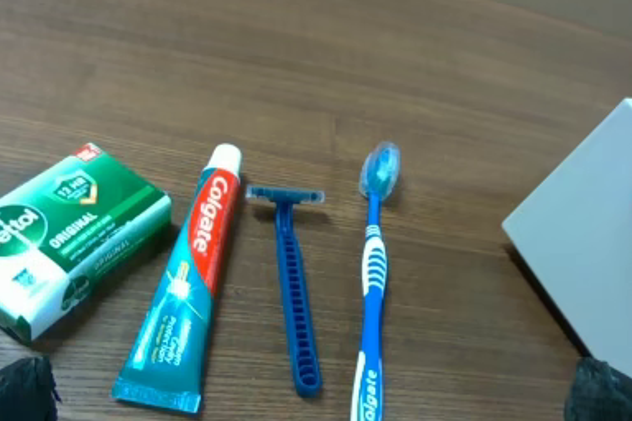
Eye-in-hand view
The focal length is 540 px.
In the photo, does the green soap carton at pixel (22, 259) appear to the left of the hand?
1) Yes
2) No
1
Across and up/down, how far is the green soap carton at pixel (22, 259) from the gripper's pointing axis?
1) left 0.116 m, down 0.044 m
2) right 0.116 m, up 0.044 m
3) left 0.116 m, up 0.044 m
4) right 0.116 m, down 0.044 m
1
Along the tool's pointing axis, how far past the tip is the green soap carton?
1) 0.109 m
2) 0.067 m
1
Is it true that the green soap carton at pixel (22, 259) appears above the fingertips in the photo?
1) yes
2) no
1
